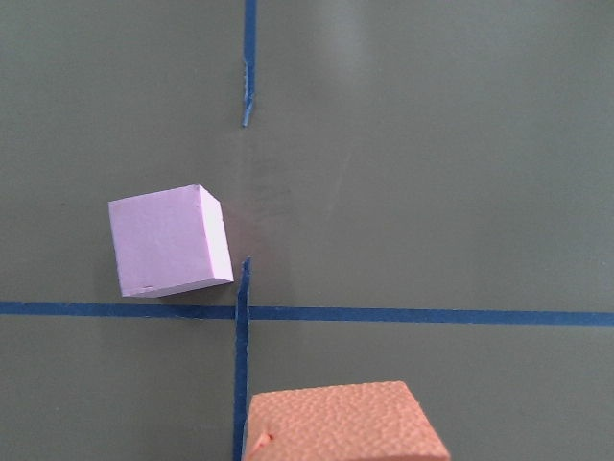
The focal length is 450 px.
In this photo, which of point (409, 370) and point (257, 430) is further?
point (409, 370)

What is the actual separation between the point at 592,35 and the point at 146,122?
0.37 m

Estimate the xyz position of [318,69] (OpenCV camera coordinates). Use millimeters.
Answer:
(9, -133, 363)

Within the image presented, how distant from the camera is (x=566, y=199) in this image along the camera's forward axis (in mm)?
342

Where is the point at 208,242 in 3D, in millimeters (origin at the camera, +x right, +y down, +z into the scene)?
(-63, 6, 283)

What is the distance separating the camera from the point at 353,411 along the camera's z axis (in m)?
0.15

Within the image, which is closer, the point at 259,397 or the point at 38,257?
the point at 259,397

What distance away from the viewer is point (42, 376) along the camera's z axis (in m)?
0.33

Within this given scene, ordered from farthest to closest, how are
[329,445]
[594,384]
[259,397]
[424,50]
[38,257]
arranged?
[424,50] > [38,257] > [594,384] > [259,397] > [329,445]

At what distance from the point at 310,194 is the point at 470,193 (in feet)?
0.41

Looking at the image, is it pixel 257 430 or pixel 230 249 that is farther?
pixel 230 249

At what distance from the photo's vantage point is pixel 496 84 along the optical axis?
14.11 inches

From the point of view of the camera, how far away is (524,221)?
13.38 inches

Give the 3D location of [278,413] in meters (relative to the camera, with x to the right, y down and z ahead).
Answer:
(-0.010, 0.060, 0.150)

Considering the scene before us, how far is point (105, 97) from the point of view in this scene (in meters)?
0.36

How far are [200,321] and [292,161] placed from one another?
5.53 inches

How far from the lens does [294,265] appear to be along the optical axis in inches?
13.29

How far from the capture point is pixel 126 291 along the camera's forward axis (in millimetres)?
278

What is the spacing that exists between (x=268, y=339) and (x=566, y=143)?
0.28m

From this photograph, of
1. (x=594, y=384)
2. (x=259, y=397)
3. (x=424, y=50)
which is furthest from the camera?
(x=424, y=50)

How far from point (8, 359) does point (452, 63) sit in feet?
1.35

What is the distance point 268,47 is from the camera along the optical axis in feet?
1.21

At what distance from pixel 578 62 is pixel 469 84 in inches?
3.58
